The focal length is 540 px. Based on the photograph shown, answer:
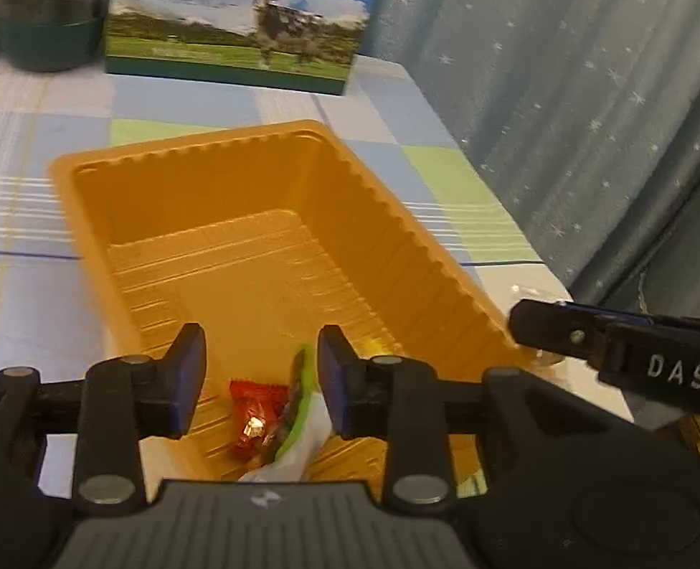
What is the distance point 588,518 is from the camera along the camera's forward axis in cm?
5.8

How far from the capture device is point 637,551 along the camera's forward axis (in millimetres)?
52

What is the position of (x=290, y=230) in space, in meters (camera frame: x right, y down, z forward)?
(-0.046, -0.041, 0.408)

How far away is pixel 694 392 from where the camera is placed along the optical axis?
123mm

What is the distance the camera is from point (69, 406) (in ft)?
0.29

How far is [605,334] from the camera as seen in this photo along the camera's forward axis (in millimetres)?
159

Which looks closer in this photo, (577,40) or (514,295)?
(514,295)

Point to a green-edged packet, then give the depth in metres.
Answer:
(297,416), 0.274 metres

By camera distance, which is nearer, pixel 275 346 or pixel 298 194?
pixel 275 346

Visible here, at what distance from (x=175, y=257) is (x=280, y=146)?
11.3cm

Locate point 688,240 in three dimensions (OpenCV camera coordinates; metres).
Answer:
(0.874, -0.075, 1.174)

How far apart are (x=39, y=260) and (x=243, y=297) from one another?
0.14m

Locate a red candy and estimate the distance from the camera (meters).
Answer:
(254,416), 0.272 meters

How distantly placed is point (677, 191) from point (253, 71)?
1133 millimetres

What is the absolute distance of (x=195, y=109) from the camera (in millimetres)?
488

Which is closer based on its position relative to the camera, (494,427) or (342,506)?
(342,506)

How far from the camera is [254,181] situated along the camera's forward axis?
1.268 ft

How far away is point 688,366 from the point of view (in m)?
0.12

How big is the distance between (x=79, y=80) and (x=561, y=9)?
2.755 ft
